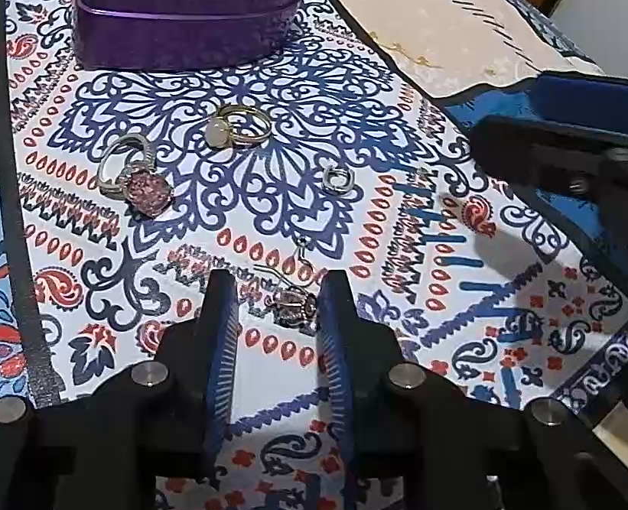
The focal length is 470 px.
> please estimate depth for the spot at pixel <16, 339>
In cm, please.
It's about 11.0 centimetres away.
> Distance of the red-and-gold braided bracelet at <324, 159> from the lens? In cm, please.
I can't see the red-and-gold braided bracelet here.
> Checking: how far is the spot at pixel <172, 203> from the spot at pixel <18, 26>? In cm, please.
I get 11.7 centimetres.
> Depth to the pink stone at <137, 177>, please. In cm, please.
That's 13.4 centimetres.
